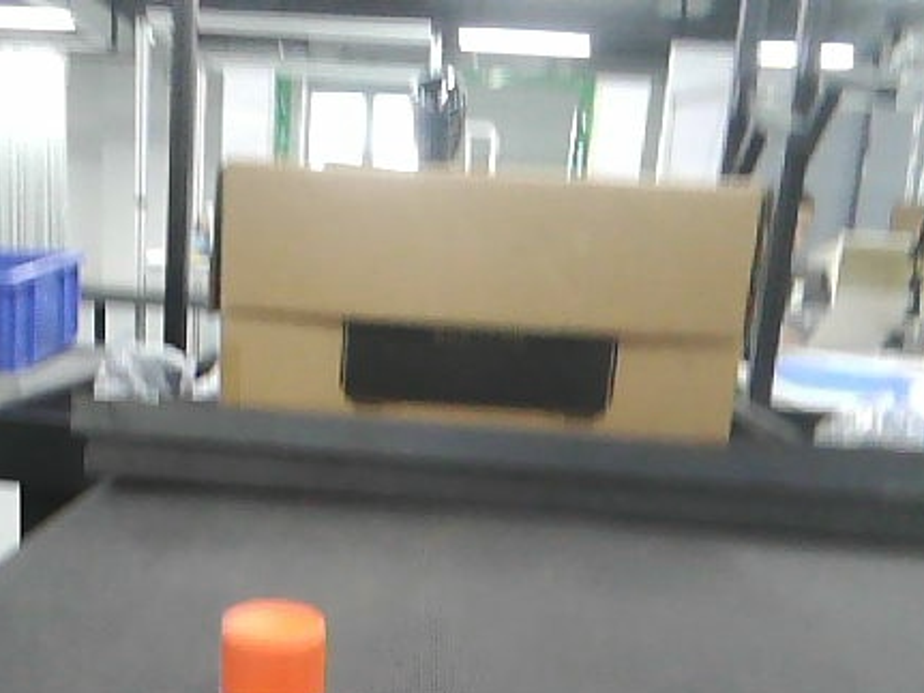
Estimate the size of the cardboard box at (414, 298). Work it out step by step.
Physical span ≈ 46.8 cm
Edges: (219, 289), (744, 315)
Span in pixels = √((744 - 219)² + (315 - 289)²) = 526 px
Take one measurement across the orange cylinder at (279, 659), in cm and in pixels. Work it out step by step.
Physical span ≈ 4.3 cm
Edges: (221, 659), (324, 659)
Span in pixels = 324 - 221 = 103 px
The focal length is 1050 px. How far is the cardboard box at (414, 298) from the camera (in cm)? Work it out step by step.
Depth = focal length · physical span / span in pixels = 1050 · 46.8 / 526 = 93.4 cm
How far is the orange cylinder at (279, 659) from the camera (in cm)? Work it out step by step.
Depth = focal length · physical span / span in pixels = 1050 · 4.3 / 103 = 43.8 cm
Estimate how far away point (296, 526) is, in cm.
87.8
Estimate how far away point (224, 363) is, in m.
1.043
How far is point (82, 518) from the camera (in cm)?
88.7
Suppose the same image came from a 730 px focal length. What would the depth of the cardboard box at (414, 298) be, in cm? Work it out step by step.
Depth = focal length · physical span / span in pixels = 730 · 46.8 / 526 = 65.0 cm
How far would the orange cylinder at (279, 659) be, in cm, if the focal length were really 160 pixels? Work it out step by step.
Depth = focal length · physical span / span in pixels = 160 · 4.3 / 103 = 6.7 cm
